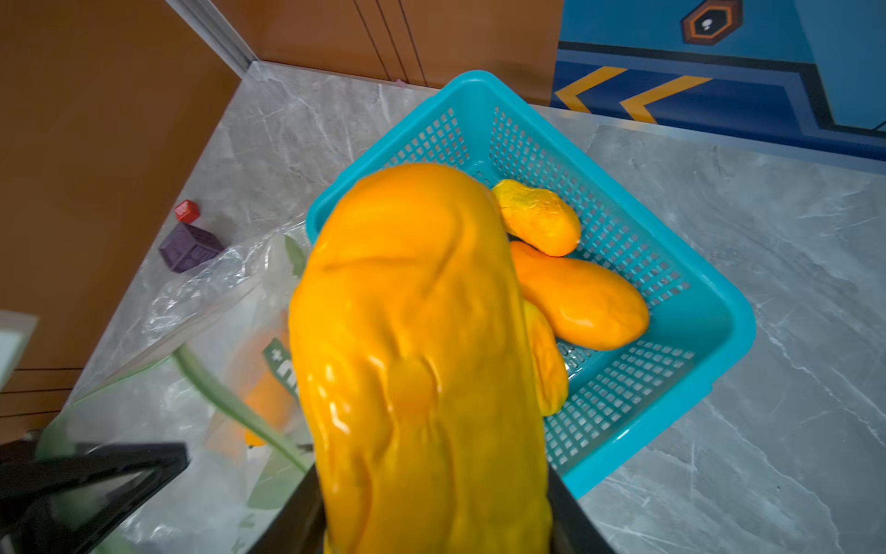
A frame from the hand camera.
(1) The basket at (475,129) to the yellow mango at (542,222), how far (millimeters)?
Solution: Roughly 149 mm in a straight line.
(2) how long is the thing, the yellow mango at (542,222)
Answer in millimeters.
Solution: Best guess, 108 mm.
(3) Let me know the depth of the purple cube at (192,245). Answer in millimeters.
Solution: The camera is 460 mm from the purple cube at (192,245).
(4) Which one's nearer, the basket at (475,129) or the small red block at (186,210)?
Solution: The basket, I think.
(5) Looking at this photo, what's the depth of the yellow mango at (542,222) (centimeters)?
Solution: I'd say 31.5 cm.
